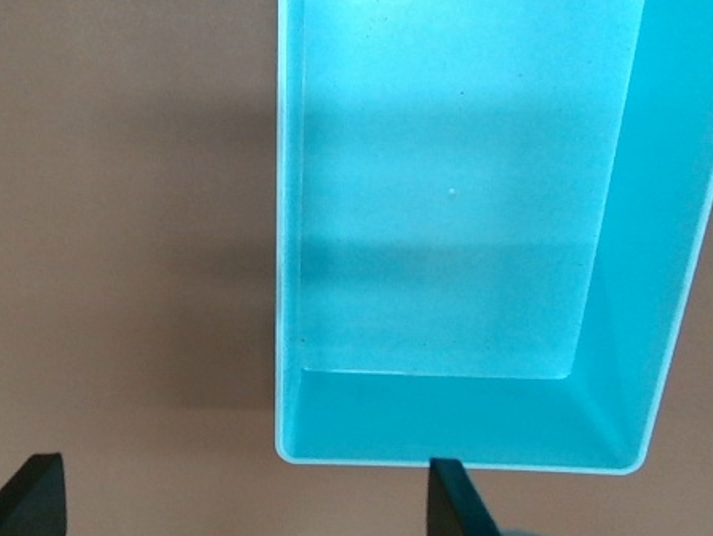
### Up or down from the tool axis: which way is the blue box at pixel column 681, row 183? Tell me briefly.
The gripper should go up.

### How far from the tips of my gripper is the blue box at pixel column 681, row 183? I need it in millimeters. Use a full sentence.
The gap between the jaw tips and the blue box at pixel column 681, row 183 is about 322mm.

